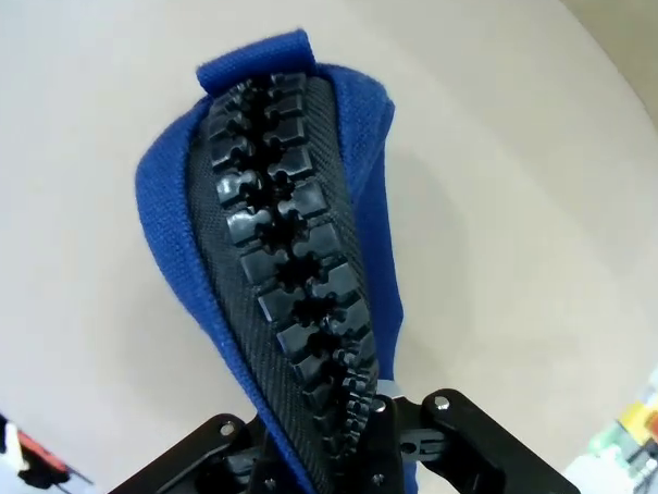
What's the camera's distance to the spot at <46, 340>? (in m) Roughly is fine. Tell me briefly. Estimated at 0.21 metres.
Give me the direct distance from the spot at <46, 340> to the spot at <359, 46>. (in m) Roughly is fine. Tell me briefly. Close to 0.26 metres.
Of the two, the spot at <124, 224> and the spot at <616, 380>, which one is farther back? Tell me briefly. Probably the spot at <616, 380>.
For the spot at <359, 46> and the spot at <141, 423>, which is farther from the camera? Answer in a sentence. It's the spot at <141, 423>.
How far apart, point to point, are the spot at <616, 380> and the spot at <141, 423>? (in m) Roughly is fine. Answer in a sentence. I get 0.37 metres.
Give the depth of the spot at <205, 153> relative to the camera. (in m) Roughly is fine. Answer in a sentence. The camera is 0.08 metres from the spot at <205, 153>.
